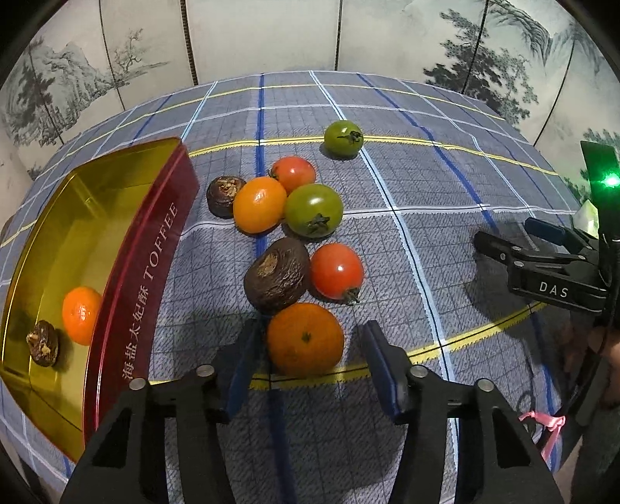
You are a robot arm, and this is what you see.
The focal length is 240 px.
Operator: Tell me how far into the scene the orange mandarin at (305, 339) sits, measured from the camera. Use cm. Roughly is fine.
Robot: ~10 centimeters
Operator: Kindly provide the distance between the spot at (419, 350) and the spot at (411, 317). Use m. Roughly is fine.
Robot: ~0.02 meters
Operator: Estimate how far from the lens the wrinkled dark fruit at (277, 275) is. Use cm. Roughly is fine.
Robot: ~12 centimeters
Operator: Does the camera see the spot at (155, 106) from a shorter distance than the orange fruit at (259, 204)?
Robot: no
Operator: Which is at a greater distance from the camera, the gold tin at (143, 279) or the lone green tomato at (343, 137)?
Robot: the lone green tomato
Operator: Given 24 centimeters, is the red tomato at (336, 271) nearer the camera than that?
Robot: yes
